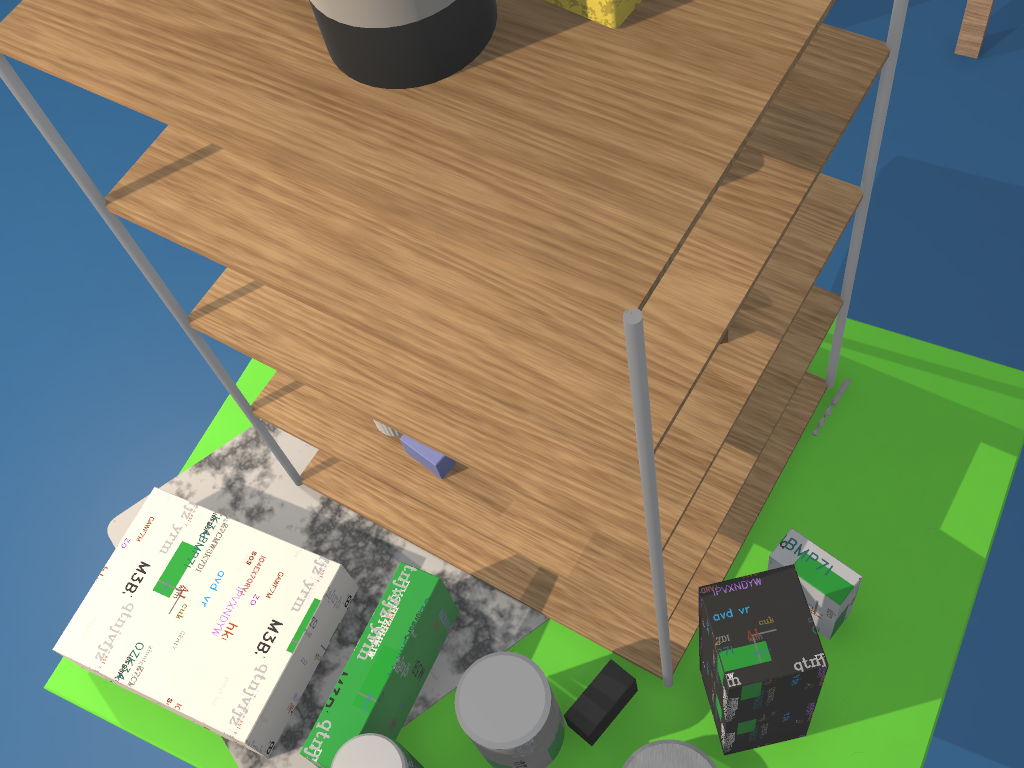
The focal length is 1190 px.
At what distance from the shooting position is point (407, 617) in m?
0.958

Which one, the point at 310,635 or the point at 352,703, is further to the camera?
the point at 310,635

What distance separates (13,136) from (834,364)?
6.816 feet

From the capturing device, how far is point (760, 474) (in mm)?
1065

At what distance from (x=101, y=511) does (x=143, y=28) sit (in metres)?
1.593

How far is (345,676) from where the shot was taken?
3.090ft

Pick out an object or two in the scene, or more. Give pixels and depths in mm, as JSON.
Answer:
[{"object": "block", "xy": [428, 457], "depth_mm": 929}]

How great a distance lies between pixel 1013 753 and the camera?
1.674 m

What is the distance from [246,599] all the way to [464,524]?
22.3 centimetres

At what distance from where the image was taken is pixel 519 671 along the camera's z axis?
90.6cm

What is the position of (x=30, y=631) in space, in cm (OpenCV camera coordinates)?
(-80.2, 41.2, 197.9)

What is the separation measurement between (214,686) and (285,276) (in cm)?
43.1

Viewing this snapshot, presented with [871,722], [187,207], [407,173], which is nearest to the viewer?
[407,173]

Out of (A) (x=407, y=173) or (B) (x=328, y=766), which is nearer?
(A) (x=407, y=173)

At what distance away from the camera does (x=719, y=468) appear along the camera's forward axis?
91.9cm

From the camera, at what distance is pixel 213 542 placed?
1.048 meters

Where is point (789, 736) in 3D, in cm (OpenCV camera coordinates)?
(22.1, 28.1, 94.7)

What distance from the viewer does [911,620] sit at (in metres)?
0.992
